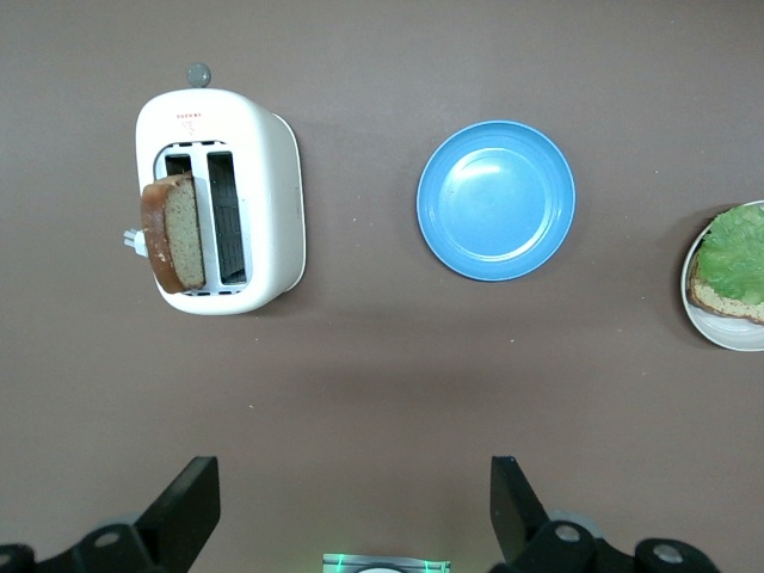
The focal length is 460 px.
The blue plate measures 0.196 m across.
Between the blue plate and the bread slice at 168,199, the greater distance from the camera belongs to the blue plate.
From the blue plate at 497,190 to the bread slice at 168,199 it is 0.386 m.
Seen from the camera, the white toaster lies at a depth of 0.436 m.
